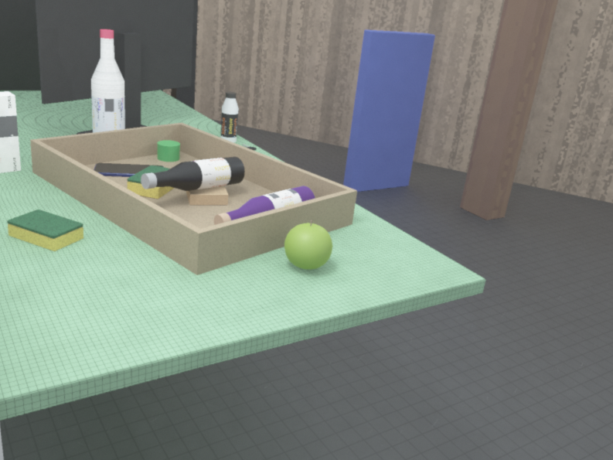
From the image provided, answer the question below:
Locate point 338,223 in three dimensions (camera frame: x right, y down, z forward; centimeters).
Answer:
(6.6, -1.3, 124.3)

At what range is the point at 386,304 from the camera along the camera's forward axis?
0.98 meters

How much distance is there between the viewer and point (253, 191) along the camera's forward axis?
1.40 metres

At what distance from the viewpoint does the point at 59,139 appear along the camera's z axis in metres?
1.37

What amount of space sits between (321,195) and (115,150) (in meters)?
0.54

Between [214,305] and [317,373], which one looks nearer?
[214,305]

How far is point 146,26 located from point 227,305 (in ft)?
3.35

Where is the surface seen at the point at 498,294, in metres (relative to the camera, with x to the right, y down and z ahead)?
(0.773, 0.259, 2.474)

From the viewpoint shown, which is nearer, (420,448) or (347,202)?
(347,202)

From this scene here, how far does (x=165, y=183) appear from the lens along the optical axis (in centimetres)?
120.9

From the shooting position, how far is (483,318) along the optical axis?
7.460 ft

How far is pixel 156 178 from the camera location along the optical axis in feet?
3.92

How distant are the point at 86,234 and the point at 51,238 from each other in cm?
8.7

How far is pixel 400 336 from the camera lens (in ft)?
6.88

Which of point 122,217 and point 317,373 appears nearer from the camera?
point 122,217

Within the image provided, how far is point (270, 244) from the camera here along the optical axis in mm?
1111

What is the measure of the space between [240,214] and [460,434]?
0.96 m

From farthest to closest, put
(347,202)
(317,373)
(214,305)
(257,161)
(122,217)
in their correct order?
(317,373) → (257,161) → (347,202) → (122,217) → (214,305)

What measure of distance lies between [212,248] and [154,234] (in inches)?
4.93

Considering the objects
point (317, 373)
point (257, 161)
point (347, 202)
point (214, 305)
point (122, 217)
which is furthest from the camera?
point (317, 373)

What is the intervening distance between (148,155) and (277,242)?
596 mm

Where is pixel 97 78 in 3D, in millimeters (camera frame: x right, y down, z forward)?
(-488, -354, 1432)

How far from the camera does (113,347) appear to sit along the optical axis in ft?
2.61
